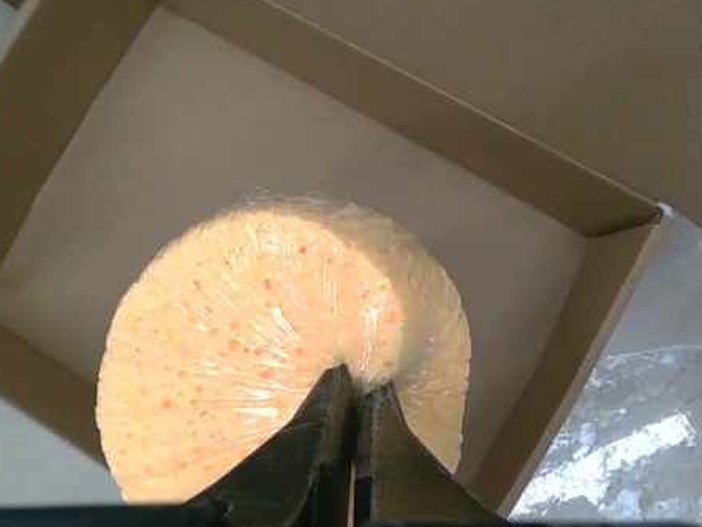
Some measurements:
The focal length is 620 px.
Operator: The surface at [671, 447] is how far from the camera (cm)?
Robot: 25.7
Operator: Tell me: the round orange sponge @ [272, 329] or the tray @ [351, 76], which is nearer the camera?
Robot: round orange sponge
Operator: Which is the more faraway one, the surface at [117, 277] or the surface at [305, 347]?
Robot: surface at [117, 277]
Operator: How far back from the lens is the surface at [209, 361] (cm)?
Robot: 14.6
